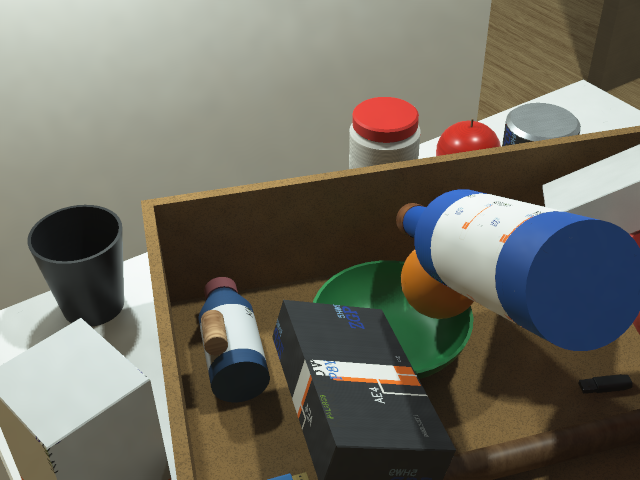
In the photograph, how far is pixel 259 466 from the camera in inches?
26.27

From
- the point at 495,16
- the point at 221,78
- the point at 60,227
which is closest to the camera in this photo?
the point at 60,227

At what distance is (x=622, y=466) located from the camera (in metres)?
0.663

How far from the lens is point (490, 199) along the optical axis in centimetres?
58.4

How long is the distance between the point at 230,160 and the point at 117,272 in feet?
1.295

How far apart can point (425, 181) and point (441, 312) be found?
137mm

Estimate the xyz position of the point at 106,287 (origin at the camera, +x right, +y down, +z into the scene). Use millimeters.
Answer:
(-193, 43, 766)

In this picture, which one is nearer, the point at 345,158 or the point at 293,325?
the point at 293,325

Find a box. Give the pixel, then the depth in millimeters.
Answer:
(358, 395), 592 millimeters

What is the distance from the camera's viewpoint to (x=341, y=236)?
0.810m

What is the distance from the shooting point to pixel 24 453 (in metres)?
0.511

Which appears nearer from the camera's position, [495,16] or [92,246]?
[92,246]

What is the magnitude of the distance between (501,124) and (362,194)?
342mm

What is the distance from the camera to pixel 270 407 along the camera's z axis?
2.337ft

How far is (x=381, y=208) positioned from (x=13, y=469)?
1.278 feet

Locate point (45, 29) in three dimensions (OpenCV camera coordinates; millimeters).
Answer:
(-290, -223, 896)

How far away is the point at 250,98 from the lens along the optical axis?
1.097 metres

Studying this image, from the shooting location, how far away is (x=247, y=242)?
2.582 ft

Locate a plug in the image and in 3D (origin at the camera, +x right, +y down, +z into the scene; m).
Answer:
(606,384), at (0.242, 0.122, 0.715)
